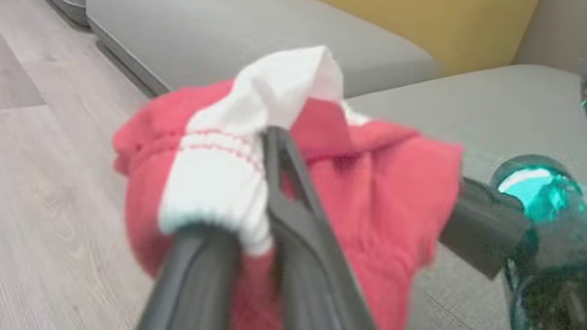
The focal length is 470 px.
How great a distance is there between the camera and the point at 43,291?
774mm

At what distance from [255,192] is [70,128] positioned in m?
1.220

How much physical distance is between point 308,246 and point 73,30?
190.3 cm

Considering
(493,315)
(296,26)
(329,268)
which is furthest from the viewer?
(296,26)

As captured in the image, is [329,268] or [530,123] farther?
[530,123]

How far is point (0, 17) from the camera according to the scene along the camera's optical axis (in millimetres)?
1682

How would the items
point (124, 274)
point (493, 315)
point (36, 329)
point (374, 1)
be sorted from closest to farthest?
point (493, 315)
point (36, 329)
point (124, 274)
point (374, 1)

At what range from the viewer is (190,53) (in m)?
1.142

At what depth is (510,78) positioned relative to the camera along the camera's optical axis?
3.572 ft

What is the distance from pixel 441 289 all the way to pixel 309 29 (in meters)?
0.774

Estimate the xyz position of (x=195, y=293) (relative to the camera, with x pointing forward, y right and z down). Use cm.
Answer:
(7.3, -1.5, 1.9)

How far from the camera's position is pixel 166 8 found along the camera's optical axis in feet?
4.003

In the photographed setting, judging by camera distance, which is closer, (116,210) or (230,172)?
(230,172)

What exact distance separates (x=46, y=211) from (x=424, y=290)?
29.27 inches

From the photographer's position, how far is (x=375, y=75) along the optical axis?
103.9cm

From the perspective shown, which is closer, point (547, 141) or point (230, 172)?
point (230, 172)

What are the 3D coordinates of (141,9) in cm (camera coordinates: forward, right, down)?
(130.1, -44.5, -45.1)

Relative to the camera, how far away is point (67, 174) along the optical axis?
1.021 metres

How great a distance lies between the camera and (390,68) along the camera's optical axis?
3.537 feet

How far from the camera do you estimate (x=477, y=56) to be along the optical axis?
1.261 metres

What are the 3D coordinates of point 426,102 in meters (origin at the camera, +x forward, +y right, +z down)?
(0.838, 0.234, -0.111)

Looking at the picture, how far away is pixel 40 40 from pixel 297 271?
5.902ft

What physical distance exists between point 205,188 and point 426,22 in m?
1.316
